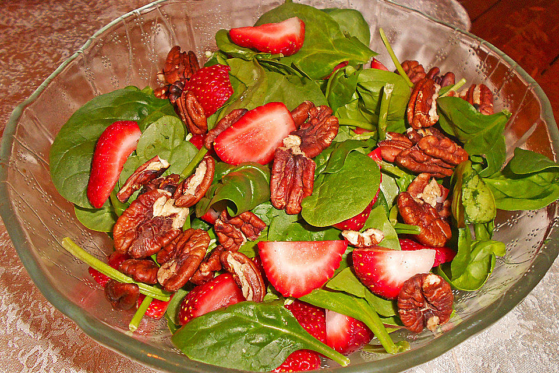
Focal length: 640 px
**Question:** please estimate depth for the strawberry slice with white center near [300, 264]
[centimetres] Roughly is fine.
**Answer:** Approximately 23 cm.

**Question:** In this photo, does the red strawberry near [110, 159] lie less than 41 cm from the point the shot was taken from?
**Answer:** Yes.

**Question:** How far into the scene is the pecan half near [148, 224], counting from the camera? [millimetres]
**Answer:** Approximately 241 mm.

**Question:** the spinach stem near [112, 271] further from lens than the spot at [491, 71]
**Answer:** No.

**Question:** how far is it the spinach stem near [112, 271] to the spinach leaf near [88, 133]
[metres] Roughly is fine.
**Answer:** Approximately 0.06 m.

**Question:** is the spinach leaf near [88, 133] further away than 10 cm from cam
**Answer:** Yes.

